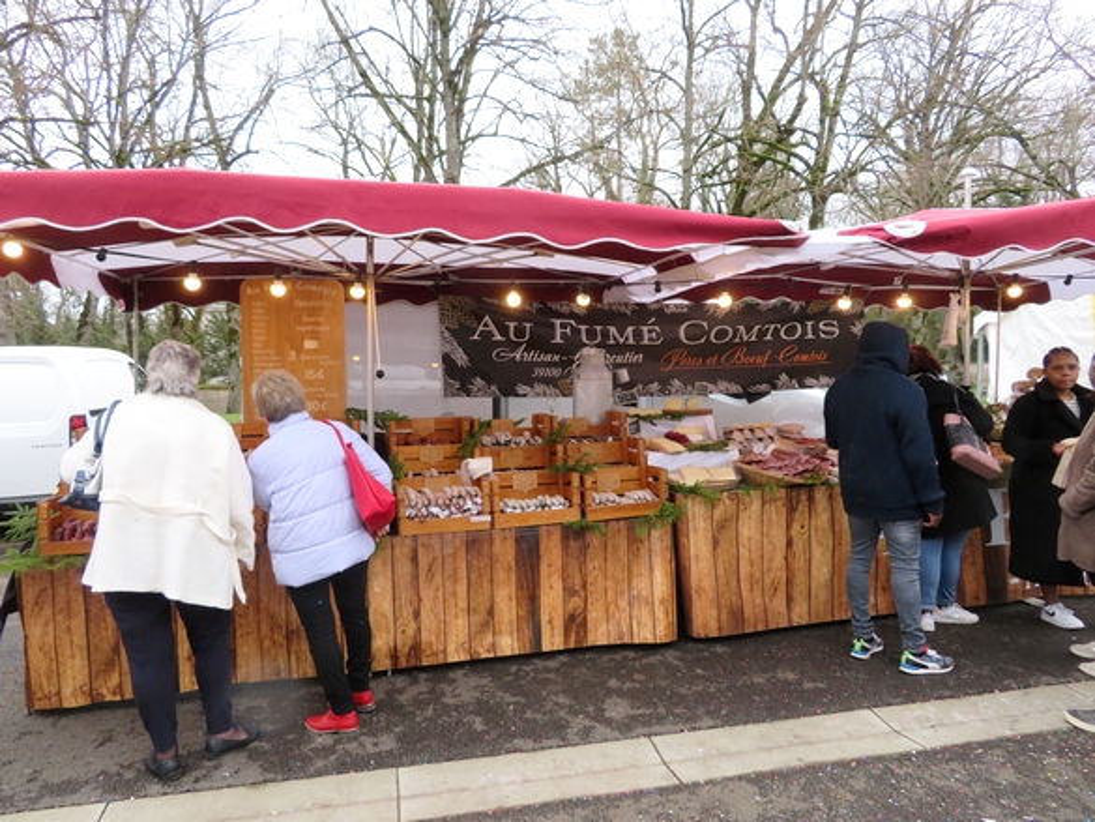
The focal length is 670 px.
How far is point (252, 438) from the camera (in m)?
4.516
